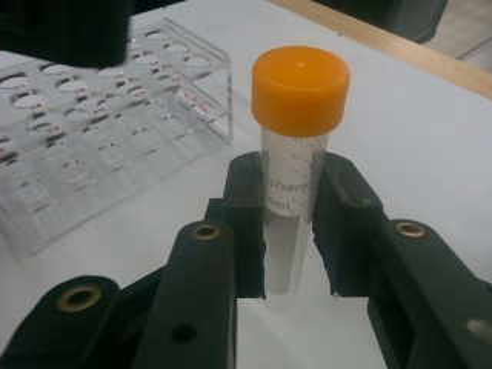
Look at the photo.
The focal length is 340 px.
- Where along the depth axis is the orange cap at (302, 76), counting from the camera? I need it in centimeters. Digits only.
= 5.9
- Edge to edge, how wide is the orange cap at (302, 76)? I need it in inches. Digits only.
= 0.7
